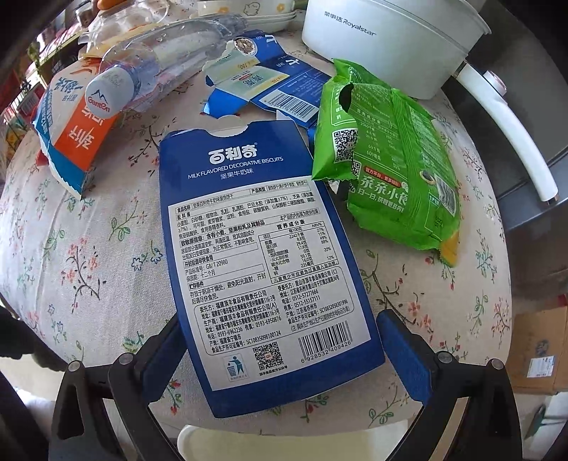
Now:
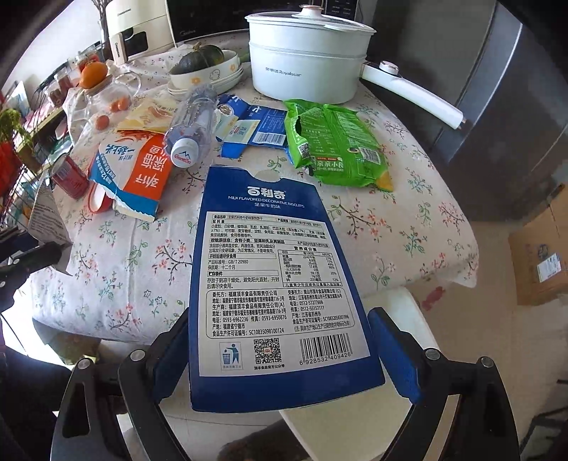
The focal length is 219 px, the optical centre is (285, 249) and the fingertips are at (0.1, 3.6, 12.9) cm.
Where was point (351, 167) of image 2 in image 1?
[418, 208]
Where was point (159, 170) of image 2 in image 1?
[98, 123]
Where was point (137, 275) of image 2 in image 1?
[47, 276]
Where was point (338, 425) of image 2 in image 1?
out of view
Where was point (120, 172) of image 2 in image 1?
[58, 119]
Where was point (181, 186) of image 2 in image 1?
[130, 152]
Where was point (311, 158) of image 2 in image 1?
[354, 165]
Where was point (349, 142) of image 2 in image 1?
[423, 160]
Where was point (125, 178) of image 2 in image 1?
[60, 129]
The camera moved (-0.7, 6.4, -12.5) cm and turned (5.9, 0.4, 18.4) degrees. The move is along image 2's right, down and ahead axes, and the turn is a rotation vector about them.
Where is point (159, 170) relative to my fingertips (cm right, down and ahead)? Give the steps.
Match in image 1: (98, 123)
Lens distortion: too large to triangulate
Depth ≈ 22.9 cm
Right of the camera ≈ -15.9 cm
Down from the camera ≈ -10.0 cm
Offset = (right, down, depth) - fingertips = (-15.9, -10.0, 22.9) - (0.1, 3.6, 12.9) = (-16.0, -13.6, 10.0) cm
Between the fingers? no
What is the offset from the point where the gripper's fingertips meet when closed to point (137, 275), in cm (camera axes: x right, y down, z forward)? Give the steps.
Match in image 1: (47, 276)
Lens distortion: too large to triangulate
Depth ≈ 21.5 cm
Right of the camera ≈ -17.4 cm
Down from the camera ≈ 3.0 cm
Offset = (right, down, depth) - fingertips = (-17.4, 3.0, 21.5) - (0.1, 3.6, 12.9) = (-17.5, -0.6, 8.6) cm
Between the fingers? no
